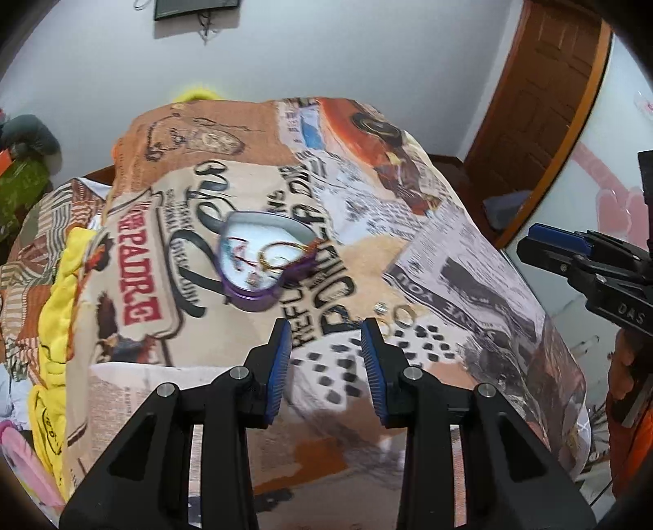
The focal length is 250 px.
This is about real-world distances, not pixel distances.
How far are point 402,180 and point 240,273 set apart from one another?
45.5 cm

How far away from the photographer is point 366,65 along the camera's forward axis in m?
1.09

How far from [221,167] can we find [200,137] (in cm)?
16.4

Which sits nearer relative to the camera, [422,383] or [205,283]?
[422,383]

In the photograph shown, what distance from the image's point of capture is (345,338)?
179mm

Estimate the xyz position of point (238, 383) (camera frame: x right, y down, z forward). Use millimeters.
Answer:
(-29, 39, 70)

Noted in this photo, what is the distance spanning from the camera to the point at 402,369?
3.17 inches

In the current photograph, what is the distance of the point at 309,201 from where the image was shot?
31.6 centimetres

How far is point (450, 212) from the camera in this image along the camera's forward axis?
40.3 centimetres

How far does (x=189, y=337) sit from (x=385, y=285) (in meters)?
0.18

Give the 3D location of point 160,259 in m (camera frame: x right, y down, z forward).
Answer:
(-0.172, -0.003, 0.218)

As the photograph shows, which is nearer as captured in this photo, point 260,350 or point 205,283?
point 260,350

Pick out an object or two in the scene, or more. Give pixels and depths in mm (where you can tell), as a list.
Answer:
- gold bangle (282, 254)
- purple heart-shaped jewelry box (261, 261): 225 mm
- gold ring (405, 316)
- printed blanket (469, 253): 341 mm
- wooden door (543, 102)
- yellow cloth (56, 309)

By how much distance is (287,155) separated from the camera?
1.457 feet

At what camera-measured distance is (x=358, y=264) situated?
23.9 centimetres

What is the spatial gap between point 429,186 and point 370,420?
519mm

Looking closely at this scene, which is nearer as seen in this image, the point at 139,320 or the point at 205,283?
the point at 139,320

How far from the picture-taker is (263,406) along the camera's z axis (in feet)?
0.22
